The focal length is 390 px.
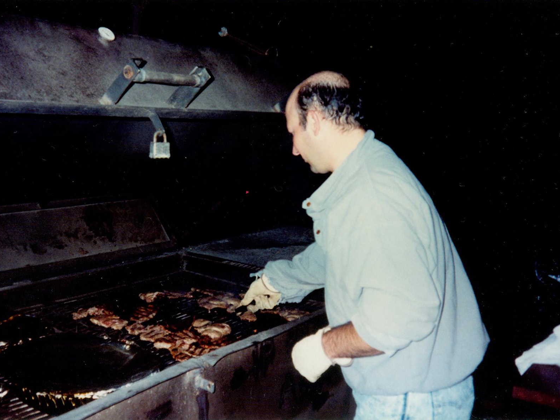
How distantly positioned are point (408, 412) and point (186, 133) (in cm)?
245

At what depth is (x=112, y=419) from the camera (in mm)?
1598

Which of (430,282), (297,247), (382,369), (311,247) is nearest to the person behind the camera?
(430,282)

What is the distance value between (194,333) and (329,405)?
3.99ft

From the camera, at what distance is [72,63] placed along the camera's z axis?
1799 mm

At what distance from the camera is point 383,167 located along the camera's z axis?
163 cm

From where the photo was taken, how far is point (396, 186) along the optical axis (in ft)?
5.09

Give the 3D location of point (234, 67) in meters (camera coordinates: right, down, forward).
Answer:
(-0.29, -0.93, 2.52)

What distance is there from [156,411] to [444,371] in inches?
52.5

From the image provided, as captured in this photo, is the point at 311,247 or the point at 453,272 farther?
the point at 311,247

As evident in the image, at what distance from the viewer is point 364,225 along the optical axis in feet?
4.93

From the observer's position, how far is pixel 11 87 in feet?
5.19

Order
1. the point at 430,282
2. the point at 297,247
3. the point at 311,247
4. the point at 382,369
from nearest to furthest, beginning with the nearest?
the point at 430,282 < the point at 382,369 < the point at 311,247 < the point at 297,247

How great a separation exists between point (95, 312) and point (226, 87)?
6.36 ft

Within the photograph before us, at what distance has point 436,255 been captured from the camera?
1.61 m

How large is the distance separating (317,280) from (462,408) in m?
1.04

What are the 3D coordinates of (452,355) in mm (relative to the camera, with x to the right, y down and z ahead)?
(781, 659, 1762)

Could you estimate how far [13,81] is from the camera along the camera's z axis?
1593mm

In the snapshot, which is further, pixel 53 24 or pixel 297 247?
pixel 297 247

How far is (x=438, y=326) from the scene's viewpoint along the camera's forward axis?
173 cm

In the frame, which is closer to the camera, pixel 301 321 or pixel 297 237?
pixel 301 321

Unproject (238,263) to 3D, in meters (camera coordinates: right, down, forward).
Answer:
(-0.39, 0.50, 3.63)

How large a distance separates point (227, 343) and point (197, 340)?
211 millimetres
